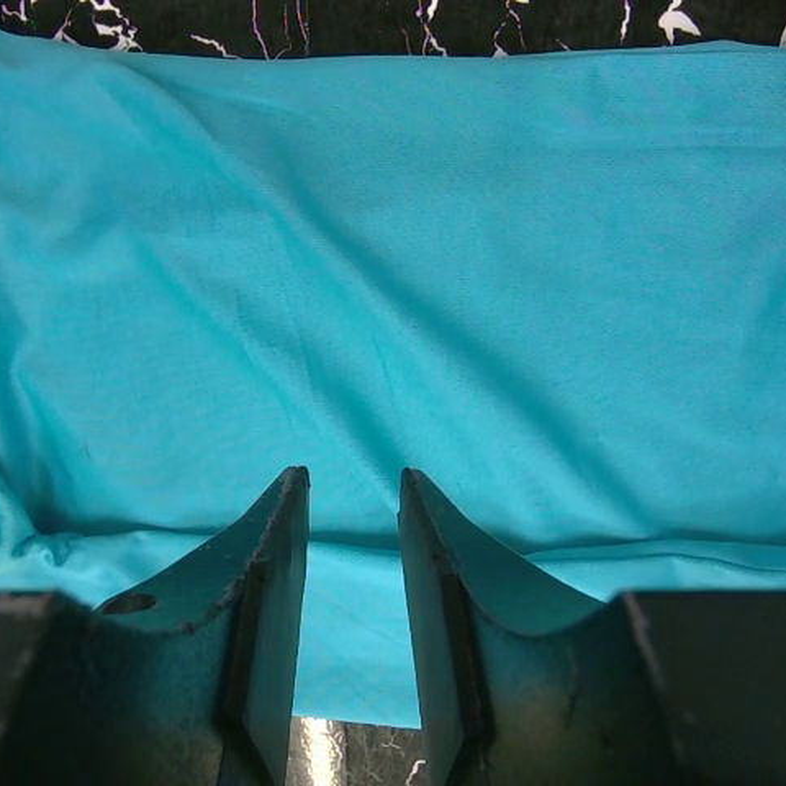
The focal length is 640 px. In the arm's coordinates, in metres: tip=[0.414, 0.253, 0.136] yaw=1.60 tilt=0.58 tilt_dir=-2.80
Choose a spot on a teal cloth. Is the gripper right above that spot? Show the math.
Teal cloth: pixel (569, 285)
Where the gripper would land: (412, 357)
Error right in the picture ~ 0.059 m
Error up in the picture ~ 0.029 m
Picture right, in the arm's axes = (cos(yaw), sin(yaw)) = (cos(1.60), sin(1.60)) = (-0.029, 1.000)
Picture up, in the arm's axes = (-sin(yaw), cos(yaw)) = (-1.000, -0.029)
Move = error right * picture right + error up * picture up = 0.059 * (-0.029, 1.000) + 0.029 * (-1.000, -0.029) = (-0.031, 0.058) m
Goal = tip + move = (0.414, 0.253) + (-0.031, 0.058) = (0.383, 0.311) m
Length of the move = sqrt((-0.031)**2 + 0.058**2) = 0.066 m
Lined up (within 0.02 m)? 0.066 >= 0.02, so no
